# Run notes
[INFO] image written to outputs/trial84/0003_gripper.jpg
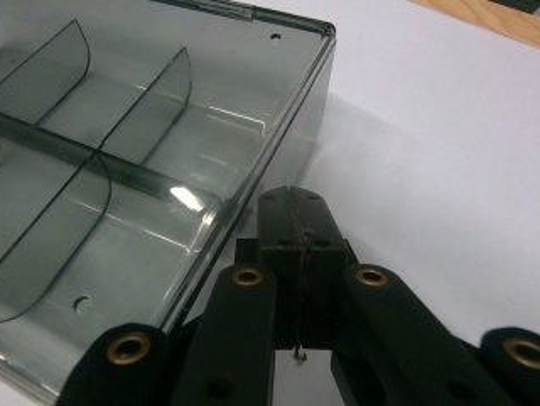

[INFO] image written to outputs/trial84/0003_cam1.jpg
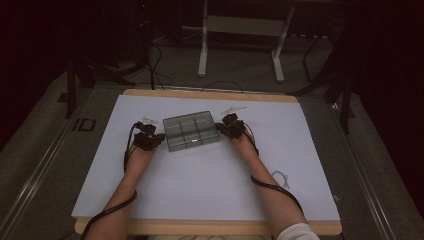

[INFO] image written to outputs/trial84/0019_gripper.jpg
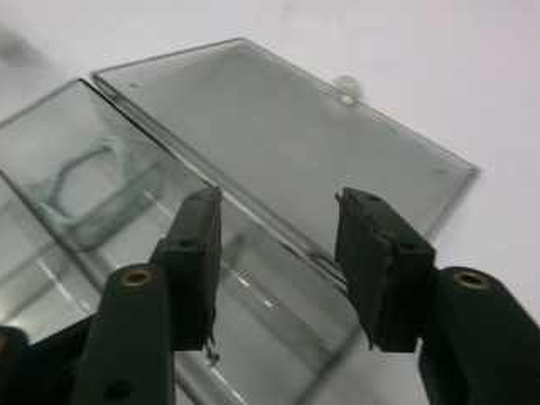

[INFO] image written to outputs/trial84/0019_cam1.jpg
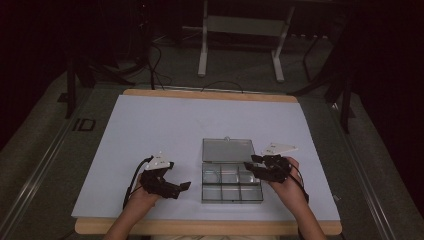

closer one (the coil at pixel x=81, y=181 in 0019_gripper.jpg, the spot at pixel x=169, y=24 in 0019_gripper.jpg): the coil at pixel x=81, y=181 in 0019_gripper.jpg
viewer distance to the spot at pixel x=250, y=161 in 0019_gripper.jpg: 21.6 cm
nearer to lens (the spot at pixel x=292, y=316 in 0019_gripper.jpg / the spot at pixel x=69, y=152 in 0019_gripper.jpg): the spot at pixel x=292, y=316 in 0019_gripper.jpg
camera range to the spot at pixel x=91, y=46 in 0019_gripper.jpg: 26.9 cm
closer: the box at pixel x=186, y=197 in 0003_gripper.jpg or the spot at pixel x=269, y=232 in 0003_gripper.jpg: the spot at pixel x=269, y=232 in 0003_gripper.jpg
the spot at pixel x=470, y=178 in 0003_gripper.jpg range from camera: 14.6 cm
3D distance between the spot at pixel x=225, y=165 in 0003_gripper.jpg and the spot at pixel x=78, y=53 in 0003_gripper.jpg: 11.3 cm
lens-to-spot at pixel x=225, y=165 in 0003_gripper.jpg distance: 15.1 cm
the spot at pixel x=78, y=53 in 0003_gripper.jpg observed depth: 19.0 cm
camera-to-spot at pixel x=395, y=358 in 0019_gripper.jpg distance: 16.2 cm
